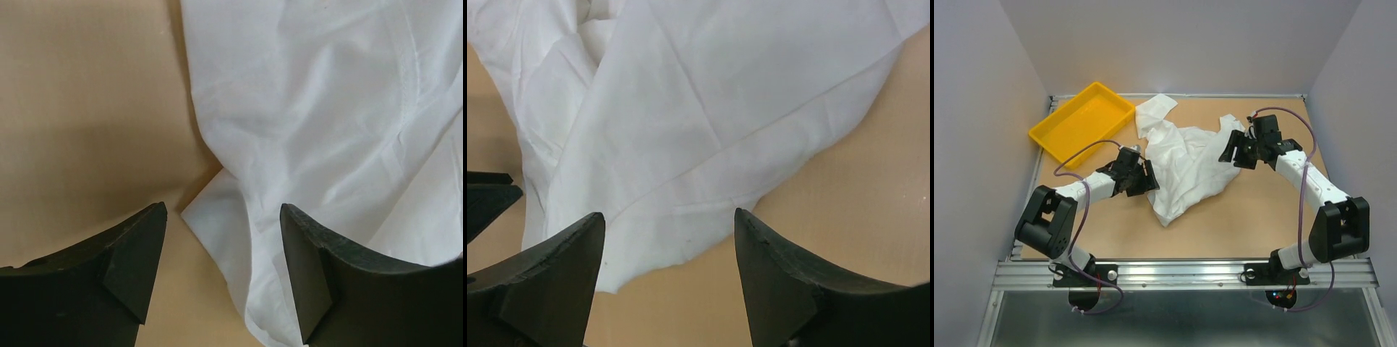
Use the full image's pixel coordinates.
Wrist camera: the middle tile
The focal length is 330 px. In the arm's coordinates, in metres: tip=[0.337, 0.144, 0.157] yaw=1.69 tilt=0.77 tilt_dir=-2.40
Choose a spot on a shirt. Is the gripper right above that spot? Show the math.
Shirt: pixel (704, 97)
Where the gripper would land: (756, 160)
Gap right in the image ≈ -0.025 m
Gap up in the image ≈ 0.048 m
Image right, in the arm's axes = (cos(yaw), sin(yaw)) = (cos(1.69), sin(1.69)) = (-0.119, 0.993)
Image up, in the arm's axes = (-sin(yaw), cos(yaw)) = (-0.993, -0.119)
Move = gap right × image right + gap up × image up = -0.025 × (-0.119, 0.993) + 0.048 × (-0.993, -0.119) = (-0.045, -0.031) m
Target = tip + move = (0.337, 0.144) + (-0.045, -0.031) = (0.292, 0.113) m
Length of the move = √((-0.045)² + (-0.031)²) = 0.055 m
Lined up (within 0.02 m)? 0.055 ≥ 0.02, so no
